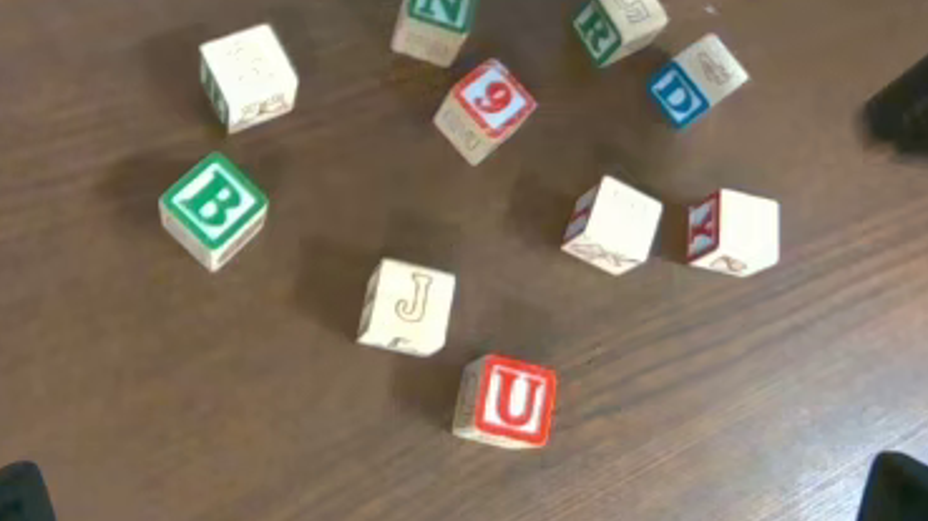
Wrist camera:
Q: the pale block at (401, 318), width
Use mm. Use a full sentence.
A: The width across the pale block at (401, 318) works out to 32 mm.
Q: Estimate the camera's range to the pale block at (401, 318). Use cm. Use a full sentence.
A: The z-distance from the camera to the pale block at (401, 318) is 31.7 cm.
